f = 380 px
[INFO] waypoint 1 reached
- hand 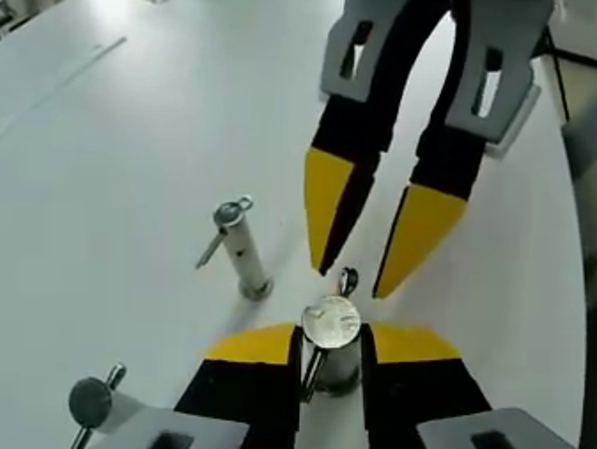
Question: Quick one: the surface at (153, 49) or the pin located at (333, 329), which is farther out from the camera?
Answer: The surface at (153, 49).

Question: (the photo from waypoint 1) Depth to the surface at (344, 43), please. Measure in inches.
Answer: Around 5.3 inches.

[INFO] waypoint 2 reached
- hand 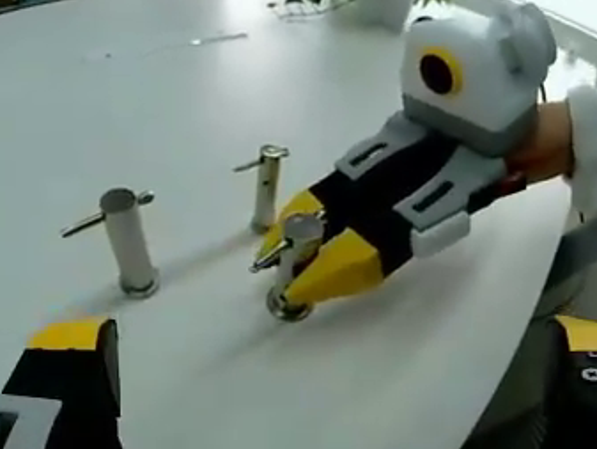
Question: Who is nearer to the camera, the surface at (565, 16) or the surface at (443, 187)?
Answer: The surface at (443, 187).

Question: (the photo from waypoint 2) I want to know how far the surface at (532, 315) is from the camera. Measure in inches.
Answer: Around 9.0 inches.

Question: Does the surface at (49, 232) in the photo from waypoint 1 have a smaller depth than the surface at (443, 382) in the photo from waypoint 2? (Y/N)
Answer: N.

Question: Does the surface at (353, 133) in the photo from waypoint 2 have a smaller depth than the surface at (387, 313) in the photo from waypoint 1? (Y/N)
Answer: N.

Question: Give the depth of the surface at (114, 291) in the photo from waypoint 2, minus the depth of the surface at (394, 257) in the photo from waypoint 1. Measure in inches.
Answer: 2.8 inches.

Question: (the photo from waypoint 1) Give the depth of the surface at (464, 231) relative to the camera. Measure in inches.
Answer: Around 8.4 inches.

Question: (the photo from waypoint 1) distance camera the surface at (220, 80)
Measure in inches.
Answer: Around 13.9 inches.

